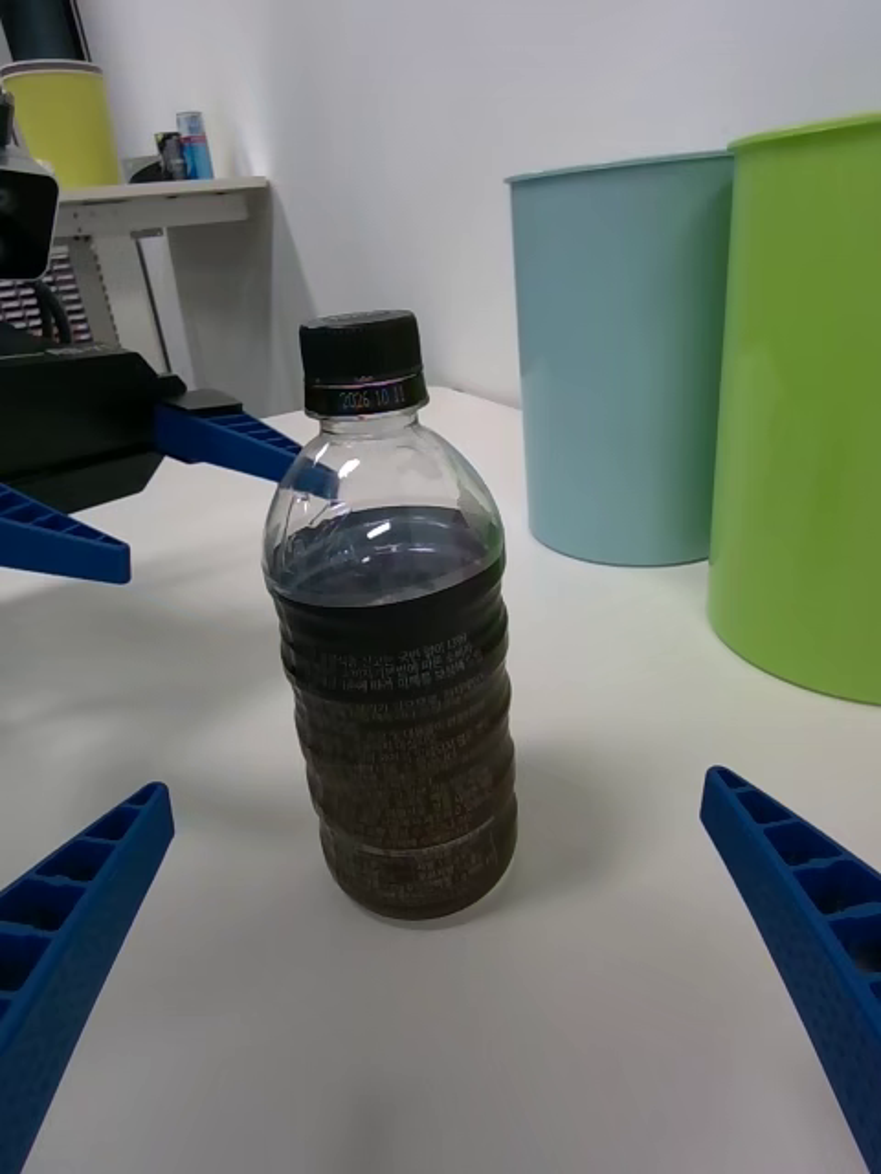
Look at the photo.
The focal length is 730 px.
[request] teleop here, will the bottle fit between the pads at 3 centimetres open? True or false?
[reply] false
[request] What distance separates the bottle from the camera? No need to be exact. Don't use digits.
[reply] eighteen centimetres
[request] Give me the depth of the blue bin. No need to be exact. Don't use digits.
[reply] thirty-nine centimetres
